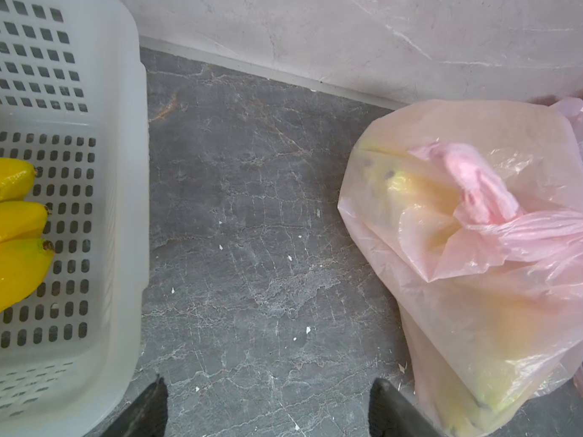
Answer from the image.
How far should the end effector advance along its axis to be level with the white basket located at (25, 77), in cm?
19.9 cm.

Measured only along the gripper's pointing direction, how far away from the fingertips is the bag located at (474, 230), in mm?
116 mm.

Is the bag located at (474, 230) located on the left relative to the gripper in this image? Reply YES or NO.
NO.

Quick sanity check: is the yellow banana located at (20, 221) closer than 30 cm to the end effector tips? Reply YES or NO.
YES.

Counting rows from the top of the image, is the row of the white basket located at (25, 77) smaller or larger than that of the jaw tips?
Smaller.

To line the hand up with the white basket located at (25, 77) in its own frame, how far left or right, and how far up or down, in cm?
19.8 cm to the left, 9.4 cm up.

